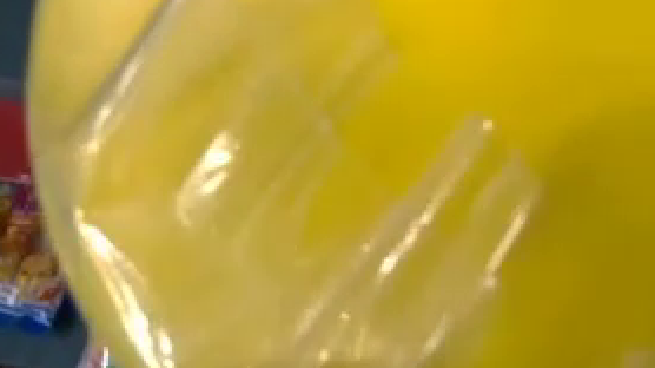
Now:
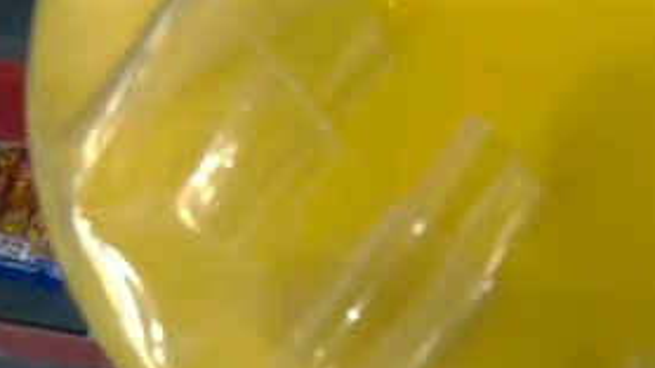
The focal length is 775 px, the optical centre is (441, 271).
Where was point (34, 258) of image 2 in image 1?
[21, 302]
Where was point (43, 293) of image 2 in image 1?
[28, 338]
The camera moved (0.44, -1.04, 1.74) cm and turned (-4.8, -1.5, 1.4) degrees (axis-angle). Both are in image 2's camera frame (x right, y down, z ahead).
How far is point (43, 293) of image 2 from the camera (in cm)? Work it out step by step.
In image 1: (28, 338)
Lens distortion: small
Corrected for the turn = (28, 338) rotated by (4.8, 1.5, -1.4) degrees = (56, 282)
Parallax in x = 56 - 43 = 13 px
Pixels from centre = 56 - 441 = -385 px
Depth = (focal length × move right - pixels from centre × move ahead) / parallax = (775 × 0.44 - (-385) × 1.74) / 13 = (341 - (-669.9)) / 13 = 1010.9 / 13 = 77.8 cm
